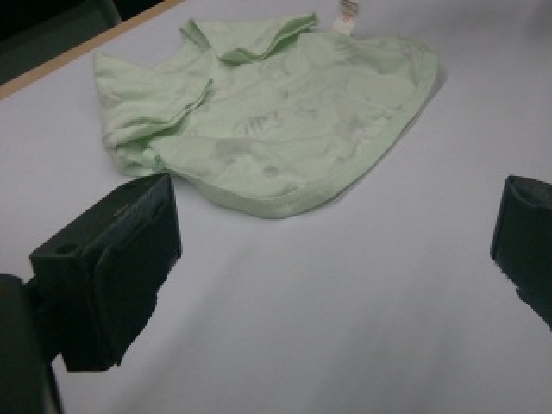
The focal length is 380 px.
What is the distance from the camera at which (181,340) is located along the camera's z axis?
0.16m

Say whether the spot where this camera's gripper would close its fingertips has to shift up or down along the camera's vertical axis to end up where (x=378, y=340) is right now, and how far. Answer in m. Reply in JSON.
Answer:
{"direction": "down", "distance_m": 0.049}

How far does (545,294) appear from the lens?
75mm

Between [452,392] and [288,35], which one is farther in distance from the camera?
[288,35]

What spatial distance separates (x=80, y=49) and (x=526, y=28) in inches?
19.32

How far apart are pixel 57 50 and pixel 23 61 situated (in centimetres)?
14.0

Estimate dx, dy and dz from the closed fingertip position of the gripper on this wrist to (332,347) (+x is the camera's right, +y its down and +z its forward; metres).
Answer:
(0.001, 0.052, 0.032)

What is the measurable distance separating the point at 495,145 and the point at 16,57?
182.7cm

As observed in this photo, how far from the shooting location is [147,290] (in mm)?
86

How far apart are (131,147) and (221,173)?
0.07m

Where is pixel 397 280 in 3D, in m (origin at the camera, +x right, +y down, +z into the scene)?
(0.052, 0.031, 0.155)

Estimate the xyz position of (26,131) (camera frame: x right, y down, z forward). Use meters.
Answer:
(-0.198, -0.060, 0.316)

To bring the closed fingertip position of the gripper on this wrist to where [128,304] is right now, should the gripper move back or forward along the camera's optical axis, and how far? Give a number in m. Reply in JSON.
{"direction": "back", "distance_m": 0.032}

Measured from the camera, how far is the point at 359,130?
0.23 m

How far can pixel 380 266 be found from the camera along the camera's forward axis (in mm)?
161

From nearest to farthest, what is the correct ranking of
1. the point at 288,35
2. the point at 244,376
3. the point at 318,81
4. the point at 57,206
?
the point at 244,376, the point at 57,206, the point at 318,81, the point at 288,35

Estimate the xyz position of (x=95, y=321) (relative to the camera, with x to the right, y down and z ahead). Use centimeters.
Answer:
(-3.2, 2.1, 7.1)

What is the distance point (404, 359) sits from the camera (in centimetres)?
13.3

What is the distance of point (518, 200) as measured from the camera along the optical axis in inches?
3.16

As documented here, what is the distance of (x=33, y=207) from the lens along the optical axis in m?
0.24

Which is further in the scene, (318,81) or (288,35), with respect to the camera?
(288,35)

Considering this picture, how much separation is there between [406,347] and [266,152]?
0.405ft

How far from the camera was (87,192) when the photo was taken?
0.24 metres

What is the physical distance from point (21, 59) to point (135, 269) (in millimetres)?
1851

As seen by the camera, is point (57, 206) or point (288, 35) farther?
point (288, 35)

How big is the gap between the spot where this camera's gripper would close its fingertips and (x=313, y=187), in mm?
83

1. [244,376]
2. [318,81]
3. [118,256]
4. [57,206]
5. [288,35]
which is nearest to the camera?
[118,256]
